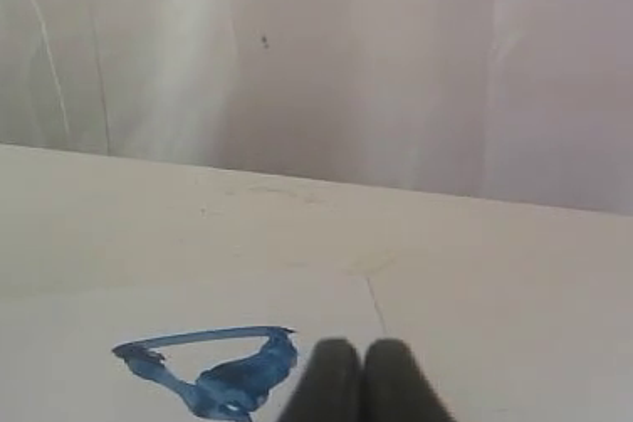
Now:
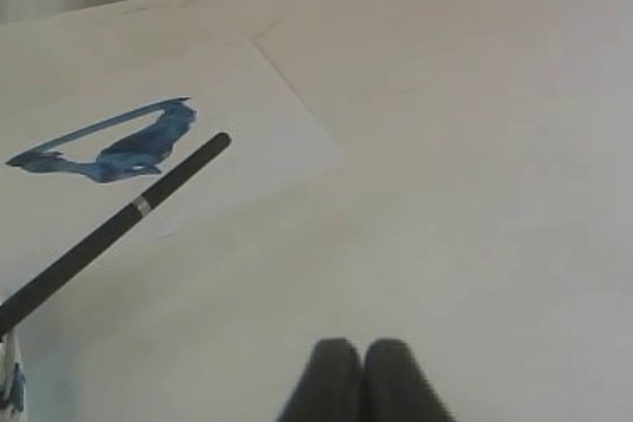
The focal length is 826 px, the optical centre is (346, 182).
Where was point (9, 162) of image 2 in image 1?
[115, 349]
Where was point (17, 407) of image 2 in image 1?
out of view
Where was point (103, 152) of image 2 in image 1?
[204, 373]
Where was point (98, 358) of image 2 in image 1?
out of view
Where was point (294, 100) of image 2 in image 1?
hidden
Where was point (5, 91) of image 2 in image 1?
[127, 250]
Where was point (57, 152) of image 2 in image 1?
[162, 355]
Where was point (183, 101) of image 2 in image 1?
[289, 334]
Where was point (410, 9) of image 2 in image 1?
[525, 298]
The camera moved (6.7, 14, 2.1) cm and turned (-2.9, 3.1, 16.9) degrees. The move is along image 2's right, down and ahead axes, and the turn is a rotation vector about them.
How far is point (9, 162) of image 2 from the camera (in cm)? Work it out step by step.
Match in image 1: (115, 349)
Lens distortion: small
Without the rotation = (115, 349) rotated by (2.9, -3.1, -16.9) degrees = (123, 375)
Shift in y = 375 - 162 = 213 px
Pixels from centre = 375 - 182 = 193 px
Depth = (focal length · move down - pixels from centre · move ahead) / shift = (826 · 14 - 193 · 2.1) / 213 = (11564 - 405.3) / 213 = 11158.7 / 213 = 52.4 cm
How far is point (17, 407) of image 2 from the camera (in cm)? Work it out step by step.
Match in image 1: out of view, so can't triangulate
Estimated depth ≈ 33.9 cm
